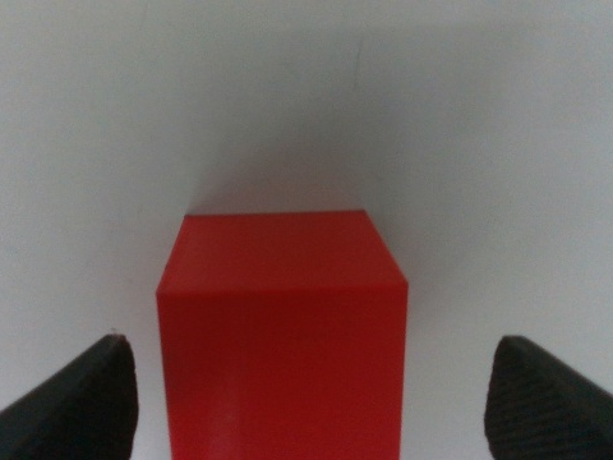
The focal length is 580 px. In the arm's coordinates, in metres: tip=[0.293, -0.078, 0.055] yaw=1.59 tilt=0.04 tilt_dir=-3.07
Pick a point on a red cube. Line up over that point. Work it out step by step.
Red cube: pixel (280, 335)
Spot straight below the gripper: (312, 378)
Gap right in the image: about -0.007 m
Gap up in the image: about 0.010 m
Image right, in the arm's axes = (cos(yaw), sin(yaw)) = (cos(1.59), sin(1.59)) = (-0.019, 1.000)
Image up, in the arm's axes = (-sin(yaw), cos(yaw)) = (-1.000, -0.019)
Move = gap right * image right + gap up * image up = -0.007 * (-0.019, 1.000) + 0.010 * (-1.000, -0.019) = (-0.010, -0.007) m
Target = tip + move = (0.293, -0.078) + (-0.010, -0.007) = (0.283, -0.085) m
Distance to move = sqrt((-0.010)^2 + (-0.007)^2) = 0.012 m
Already lined up (within 0.02 m)? 0.012 < 0.02, so yes
